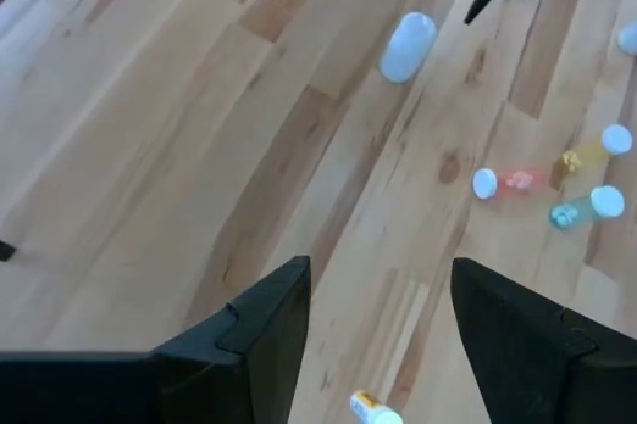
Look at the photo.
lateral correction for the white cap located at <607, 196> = Right.
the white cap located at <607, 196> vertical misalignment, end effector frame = Down: 0.047 metres.
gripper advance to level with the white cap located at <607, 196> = 0.214 metres.
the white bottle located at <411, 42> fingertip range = 0.276 metres.
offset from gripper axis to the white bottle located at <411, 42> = Right: 0.038 metres, up: 0.074 metres.
